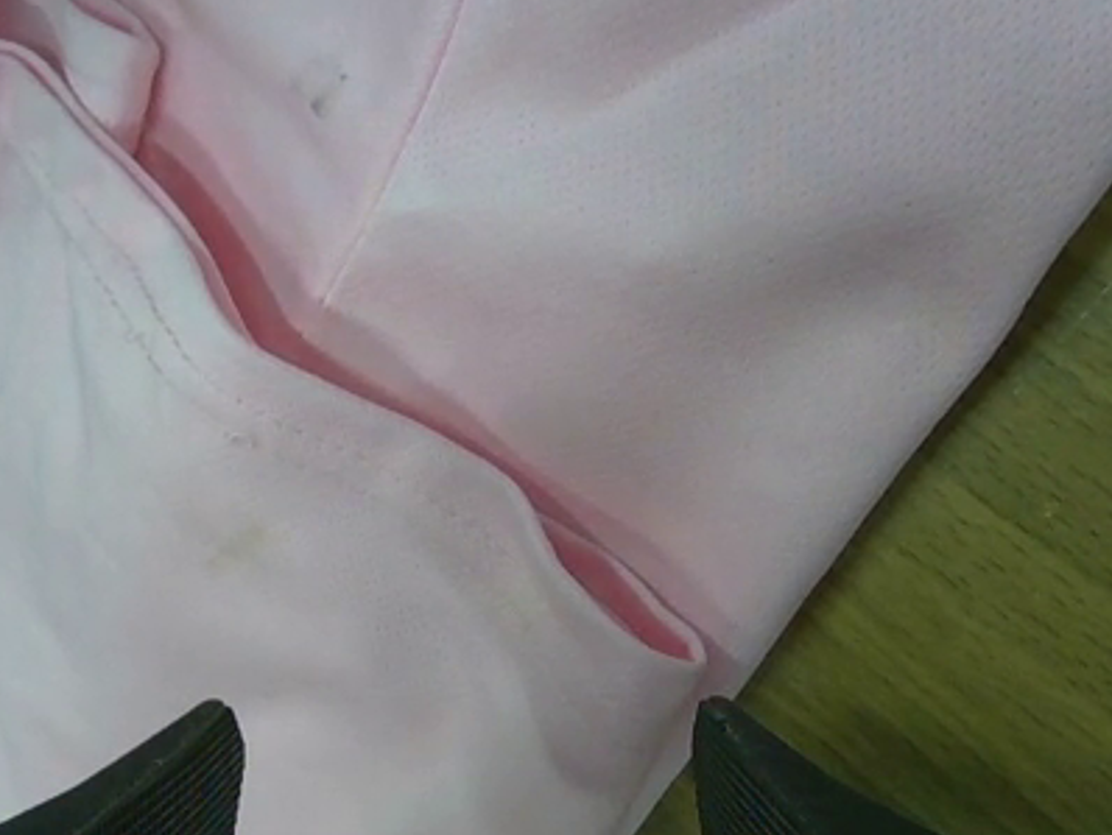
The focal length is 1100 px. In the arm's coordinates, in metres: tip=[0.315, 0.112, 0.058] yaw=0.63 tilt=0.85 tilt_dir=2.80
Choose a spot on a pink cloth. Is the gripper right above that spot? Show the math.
Pink cloth: at (381, 325)
Where the gripper would land: (555, 679)
Error right in the image ≈ -0.034 m
Error up in the image ≈ 0.055 m
Image right, in the arm's axes = (cos(yaw), sin(yaw)) = (cos(0.63), sin(0.63)) = (0.808, 0.589)
Image up, in the arm's axes = (-sin(yaw), cos(yaw)) = (-0.589, 0.808)
Move = error right × image right + error up × image up = -0.034 × (0.808, 0.589) + 0.055 × (-0.589, 0.808) = (-0.060, 0.024) m
New position = tip + move = (0.315, 0.112) + (-0.060, 0.024) = (0.255, 0.136) m
Length of the move = √((-0.060)² + 0.024²) = 0.065 m
Lined up (within 0.02 m)? 0.065 ≥ 0.02, so no
